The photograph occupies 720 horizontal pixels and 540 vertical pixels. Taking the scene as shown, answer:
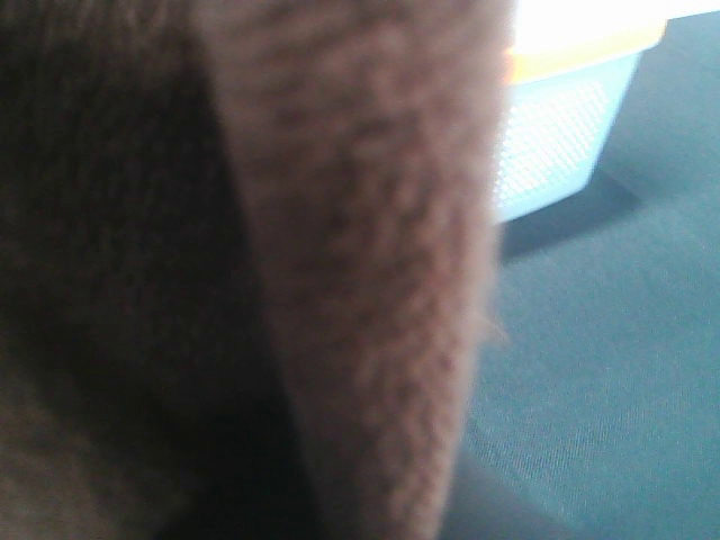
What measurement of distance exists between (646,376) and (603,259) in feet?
0.431

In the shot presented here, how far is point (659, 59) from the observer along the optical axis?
2.765 ft

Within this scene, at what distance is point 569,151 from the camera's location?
578mm

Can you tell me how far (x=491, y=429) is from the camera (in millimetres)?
408

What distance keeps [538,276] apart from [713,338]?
0.145m

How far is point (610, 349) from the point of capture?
0.459 metres

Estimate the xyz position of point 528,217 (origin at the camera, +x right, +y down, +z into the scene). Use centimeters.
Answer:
(17.3, -3.4, 58.0)

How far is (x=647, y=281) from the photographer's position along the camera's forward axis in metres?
0.514

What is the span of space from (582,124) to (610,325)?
20.9cm

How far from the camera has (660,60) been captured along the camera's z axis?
2.755 feet

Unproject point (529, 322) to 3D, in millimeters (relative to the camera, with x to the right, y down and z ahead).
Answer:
(143, 61, 479)

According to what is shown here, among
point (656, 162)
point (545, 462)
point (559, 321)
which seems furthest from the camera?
point (656, 162)

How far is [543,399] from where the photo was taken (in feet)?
1.395

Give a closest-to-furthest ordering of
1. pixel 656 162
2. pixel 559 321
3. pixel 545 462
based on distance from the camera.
1. pixel 545 462
2. pixel 559 321
3. pixel 656 162

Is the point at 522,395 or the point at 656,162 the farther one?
the point at 656,162

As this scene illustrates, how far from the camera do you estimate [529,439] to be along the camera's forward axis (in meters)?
0.402

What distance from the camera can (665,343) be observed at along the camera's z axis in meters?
0.463

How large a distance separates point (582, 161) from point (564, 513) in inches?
14.38

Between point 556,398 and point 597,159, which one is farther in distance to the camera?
point 597,159

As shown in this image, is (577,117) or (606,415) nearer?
(606,415)

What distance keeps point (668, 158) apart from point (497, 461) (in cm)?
45.4

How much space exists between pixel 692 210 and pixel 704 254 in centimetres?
6.7

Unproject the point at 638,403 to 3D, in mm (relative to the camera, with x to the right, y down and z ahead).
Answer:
(207, 114, 423)
